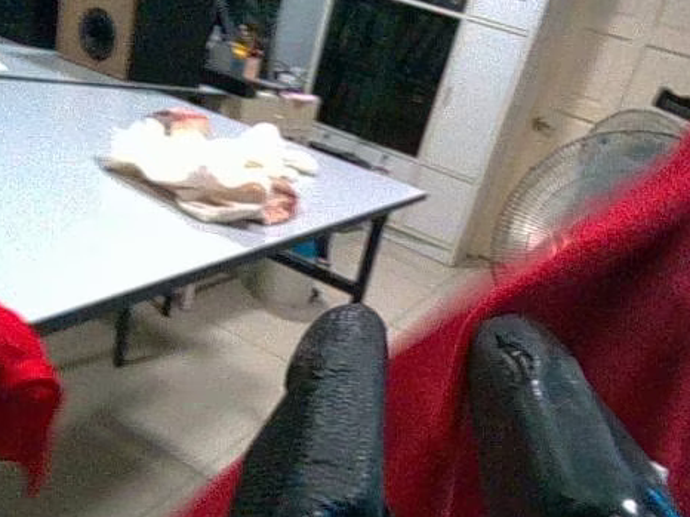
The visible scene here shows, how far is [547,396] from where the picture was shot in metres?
0.069

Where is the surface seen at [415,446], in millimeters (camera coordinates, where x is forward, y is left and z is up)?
(97, -12, -31)

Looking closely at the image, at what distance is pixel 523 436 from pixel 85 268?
1.623 ft

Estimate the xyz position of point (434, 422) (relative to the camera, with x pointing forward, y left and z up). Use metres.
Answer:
(0.094, -0.014, -0.026)

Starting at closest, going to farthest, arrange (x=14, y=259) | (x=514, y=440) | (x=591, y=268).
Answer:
1. (x=514, y=440)
2. (x=591, y=268)
3. (x=14, y=259)

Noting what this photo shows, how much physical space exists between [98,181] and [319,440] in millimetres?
726

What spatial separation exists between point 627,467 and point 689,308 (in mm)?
51

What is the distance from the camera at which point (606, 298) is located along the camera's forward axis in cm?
9.8

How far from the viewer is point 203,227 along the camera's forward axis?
676 millimetres

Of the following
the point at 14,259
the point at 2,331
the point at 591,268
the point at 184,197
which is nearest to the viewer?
the point at 591,268

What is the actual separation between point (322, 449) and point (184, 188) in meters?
0.686

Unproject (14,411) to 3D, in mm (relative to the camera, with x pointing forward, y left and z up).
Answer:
(362, 198, -92)

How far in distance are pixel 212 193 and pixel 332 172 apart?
17.30 inches

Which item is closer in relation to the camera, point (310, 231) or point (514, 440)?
point (514, 440)

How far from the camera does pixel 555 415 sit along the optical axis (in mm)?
66

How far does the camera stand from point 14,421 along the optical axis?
366mm

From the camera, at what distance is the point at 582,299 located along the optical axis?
96mm

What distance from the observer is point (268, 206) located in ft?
2.494

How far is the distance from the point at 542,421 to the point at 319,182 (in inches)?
37.73

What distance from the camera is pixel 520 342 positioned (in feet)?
0.258

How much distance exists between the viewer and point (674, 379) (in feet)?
0.340

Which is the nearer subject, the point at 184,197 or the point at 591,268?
the point at 591,268
